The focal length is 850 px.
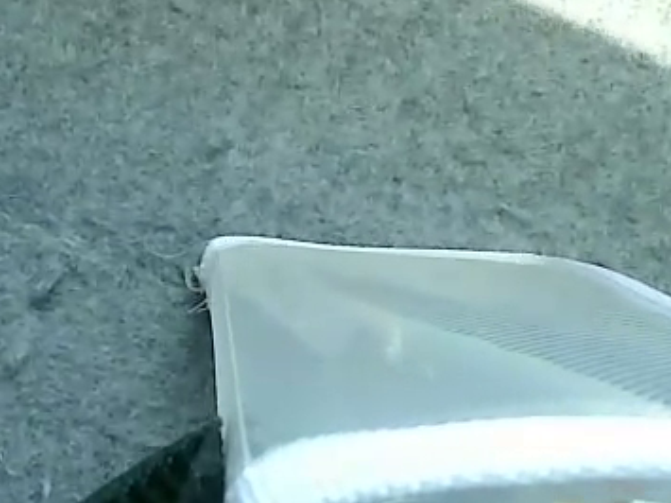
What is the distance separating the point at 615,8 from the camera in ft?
1.115

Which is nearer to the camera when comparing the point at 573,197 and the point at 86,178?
the point at 86,178

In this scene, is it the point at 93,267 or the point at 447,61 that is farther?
the point at 447,61

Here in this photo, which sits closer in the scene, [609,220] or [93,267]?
[93,267]

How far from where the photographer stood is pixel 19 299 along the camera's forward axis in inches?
11.08

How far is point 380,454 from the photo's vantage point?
0.109 metres

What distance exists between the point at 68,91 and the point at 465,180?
0.145 metres

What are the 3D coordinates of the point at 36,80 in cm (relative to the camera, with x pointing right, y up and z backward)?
(-10.5, 6.0, -29.7)

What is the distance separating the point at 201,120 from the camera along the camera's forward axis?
0.304 meters

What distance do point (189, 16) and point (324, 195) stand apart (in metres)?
0.081

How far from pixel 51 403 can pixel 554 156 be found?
0.199 m

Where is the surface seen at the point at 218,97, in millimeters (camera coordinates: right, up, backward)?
(-42, 55, -307)

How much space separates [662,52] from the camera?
0.340 meters

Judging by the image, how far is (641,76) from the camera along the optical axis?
33.6 cm

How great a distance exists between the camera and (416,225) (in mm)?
310

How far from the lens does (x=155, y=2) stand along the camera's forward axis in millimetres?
310

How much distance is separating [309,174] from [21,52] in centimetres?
11.0

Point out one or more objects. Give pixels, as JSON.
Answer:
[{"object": "white mesh pouch", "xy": [460, 346]}]
